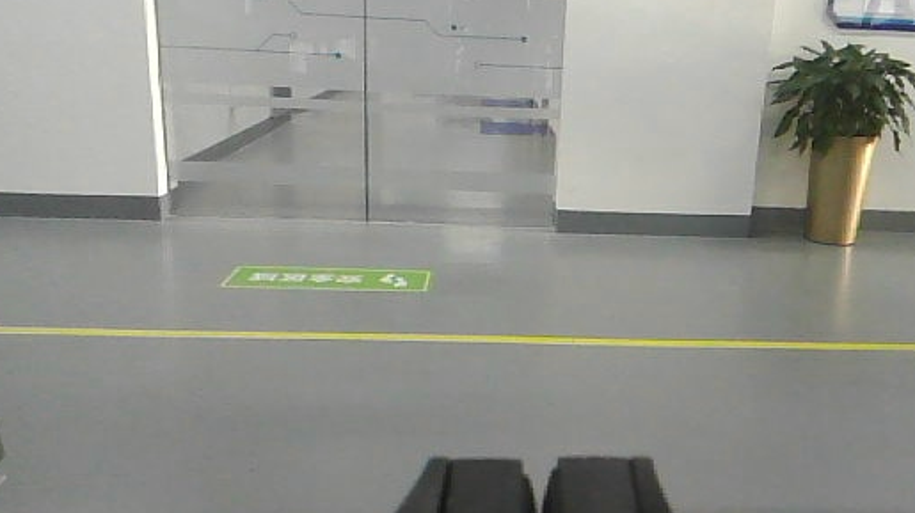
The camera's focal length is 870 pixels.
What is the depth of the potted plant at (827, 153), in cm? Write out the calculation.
True span ≈ 90.6 cm
Endpoints: (807, 237), (855, 44)
Span in the image = √((855 - 807)² + (237 - 44)²) = 199 px
Distance = focal length × true span / span in the image = 870 × 90.6 / 199 = 396.1 cm
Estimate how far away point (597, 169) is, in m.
4.024
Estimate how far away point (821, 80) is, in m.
3.819
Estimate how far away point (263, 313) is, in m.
2.855
